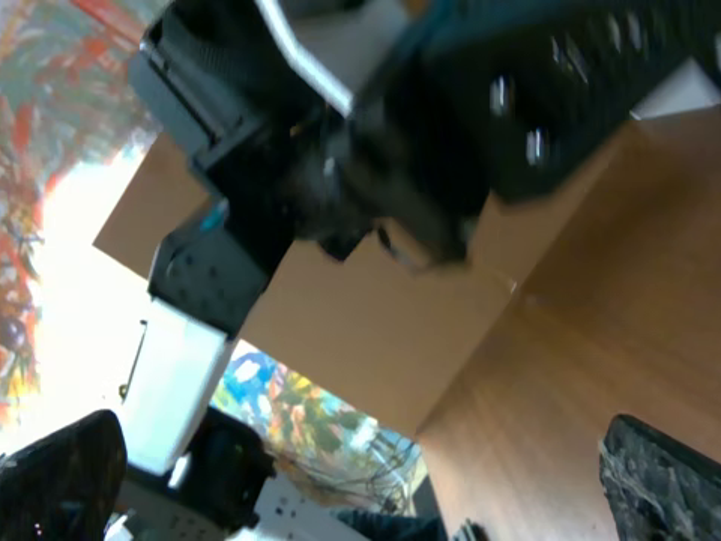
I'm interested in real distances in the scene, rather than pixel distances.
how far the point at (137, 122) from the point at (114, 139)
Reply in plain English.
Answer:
About 14.0 cm, straight-line.
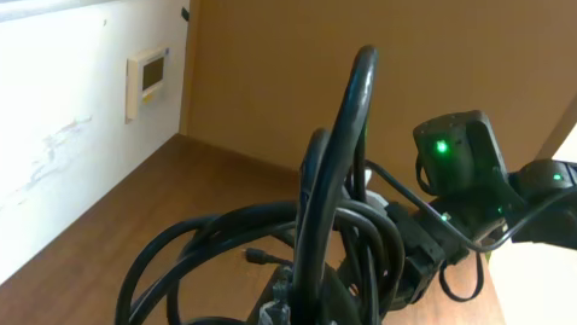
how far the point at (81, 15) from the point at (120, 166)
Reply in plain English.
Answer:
About 32.9 cm, straight-line.
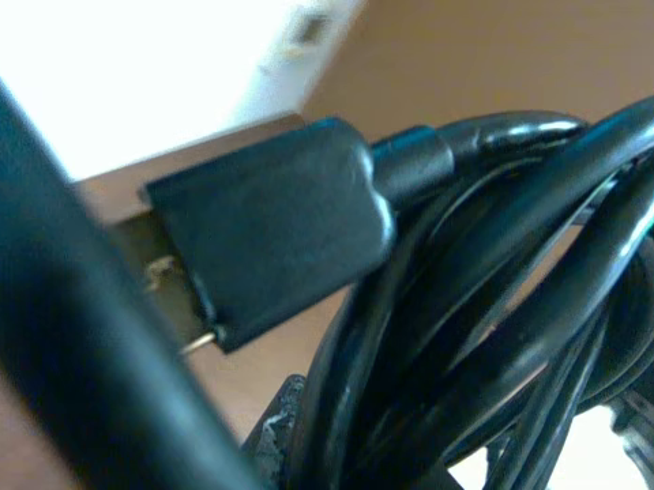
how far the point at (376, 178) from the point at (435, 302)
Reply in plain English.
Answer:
About 2.6 cm, straight-line.
